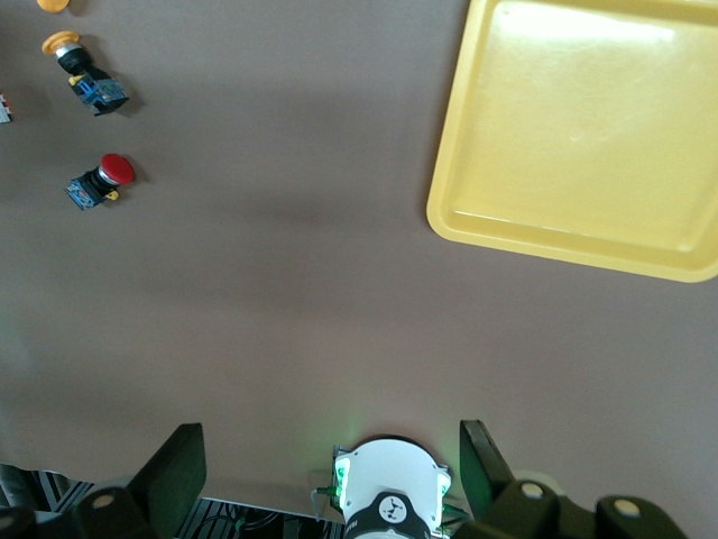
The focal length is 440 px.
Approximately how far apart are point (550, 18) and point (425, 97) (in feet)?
0.432

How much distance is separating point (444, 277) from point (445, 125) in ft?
0.616

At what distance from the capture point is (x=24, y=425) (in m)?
0.778

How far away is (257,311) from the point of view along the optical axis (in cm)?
59.7

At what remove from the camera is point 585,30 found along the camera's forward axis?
15.86 inches

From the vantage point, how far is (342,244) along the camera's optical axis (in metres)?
0.535

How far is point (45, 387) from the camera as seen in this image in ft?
2.379

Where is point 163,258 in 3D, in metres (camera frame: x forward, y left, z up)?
(0.578, 0.265, 0.017)

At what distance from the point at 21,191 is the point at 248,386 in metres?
0.402

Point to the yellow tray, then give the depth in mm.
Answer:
(537, 230), 491 mm

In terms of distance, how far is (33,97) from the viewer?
0.499 meters

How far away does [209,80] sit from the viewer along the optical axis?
466 mm

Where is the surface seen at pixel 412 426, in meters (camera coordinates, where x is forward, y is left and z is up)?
(0.661, -0.077, -0.236)

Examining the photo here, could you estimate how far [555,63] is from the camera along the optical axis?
1.371 ft

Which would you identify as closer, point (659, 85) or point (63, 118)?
point (659, 85)

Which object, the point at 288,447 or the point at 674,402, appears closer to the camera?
the point at 674,402

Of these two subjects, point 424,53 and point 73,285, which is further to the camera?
point 73,285

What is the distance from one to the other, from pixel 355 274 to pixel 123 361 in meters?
0.406
